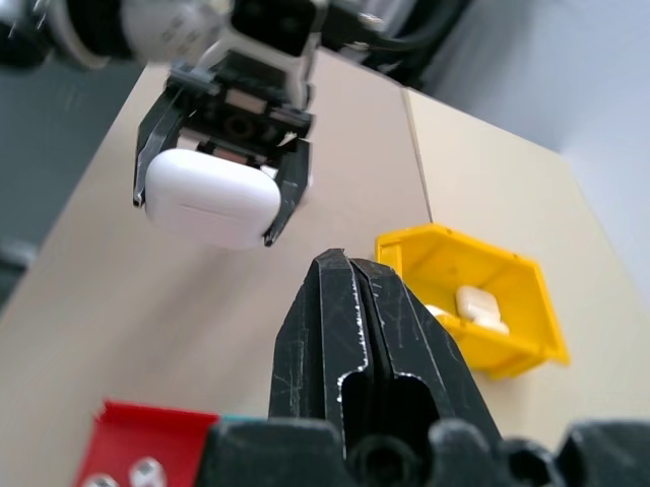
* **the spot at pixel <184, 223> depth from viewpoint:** 14.6 centimeters.
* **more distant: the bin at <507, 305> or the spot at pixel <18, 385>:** The bin at <507, 305>.
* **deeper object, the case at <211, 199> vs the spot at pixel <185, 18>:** The spot at pixel <185, 18>.
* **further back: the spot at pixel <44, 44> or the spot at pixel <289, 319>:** The spot at pixel <44, 44>.
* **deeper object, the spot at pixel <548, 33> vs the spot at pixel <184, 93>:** The spot at pixel <548, 33>.
